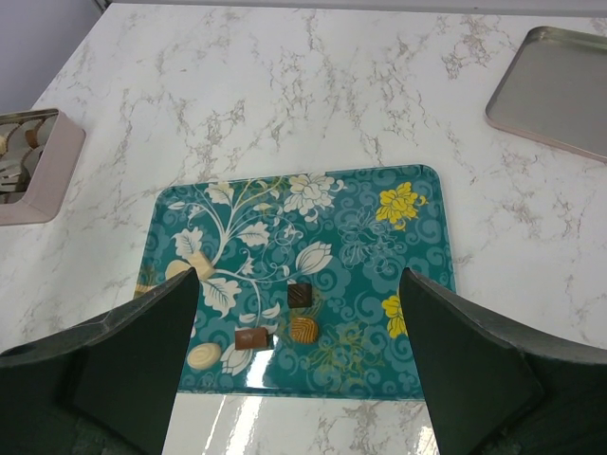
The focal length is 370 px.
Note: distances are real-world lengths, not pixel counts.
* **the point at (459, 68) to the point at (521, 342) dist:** 54.2 cm
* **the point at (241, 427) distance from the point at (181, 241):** 24.0 cm
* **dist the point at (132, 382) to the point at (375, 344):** 32.7 cm
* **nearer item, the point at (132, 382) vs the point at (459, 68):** the point at (132, 382)
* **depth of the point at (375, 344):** 38.6 cm
